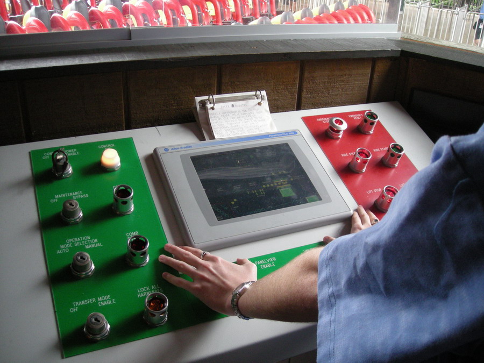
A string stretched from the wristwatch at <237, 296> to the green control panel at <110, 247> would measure 23.1cm.
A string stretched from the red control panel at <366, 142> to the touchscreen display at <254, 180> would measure 27.7cm.
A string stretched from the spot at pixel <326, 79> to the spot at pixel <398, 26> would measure 25.2cm.
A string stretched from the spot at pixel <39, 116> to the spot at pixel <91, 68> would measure 13.0cm.
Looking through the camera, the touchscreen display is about 120.3cm away.
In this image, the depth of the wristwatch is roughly 100.2cm.
